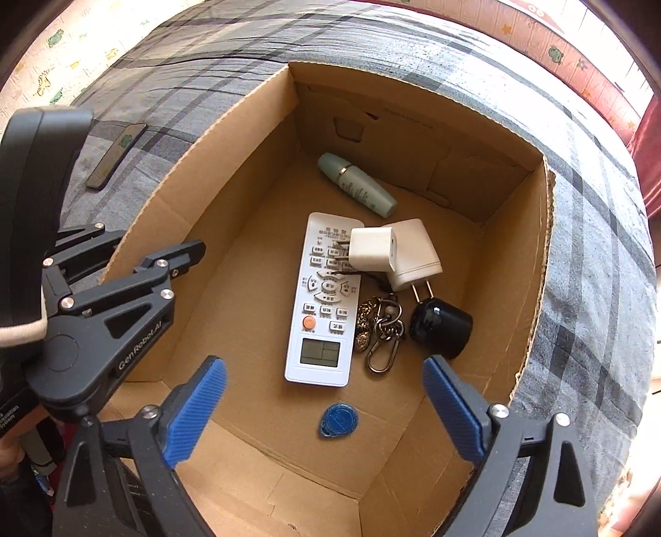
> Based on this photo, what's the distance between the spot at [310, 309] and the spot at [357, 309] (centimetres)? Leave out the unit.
3.9
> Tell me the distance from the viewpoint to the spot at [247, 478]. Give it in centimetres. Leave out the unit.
13.3
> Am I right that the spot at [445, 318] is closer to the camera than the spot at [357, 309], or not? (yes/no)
Yes
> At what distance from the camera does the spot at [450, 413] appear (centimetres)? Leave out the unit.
7.5
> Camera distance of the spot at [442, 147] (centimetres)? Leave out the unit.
16.8
